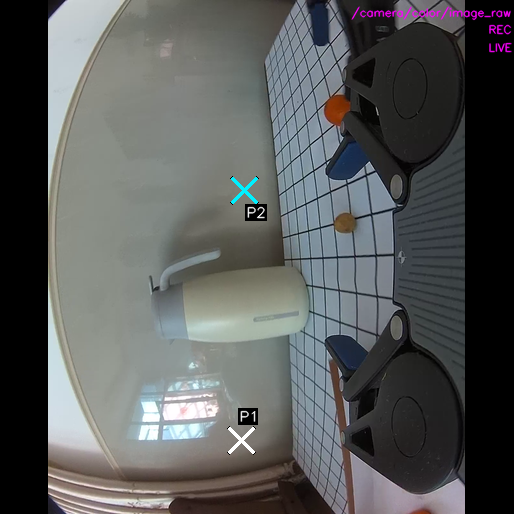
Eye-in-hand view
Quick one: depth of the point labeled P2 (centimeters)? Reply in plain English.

Judging by eye, the point labeled P2 is 54.8 cm from the camera.

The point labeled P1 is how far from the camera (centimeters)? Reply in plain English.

The picture puts the point labeled P1 at a depth of 53.2 cm.

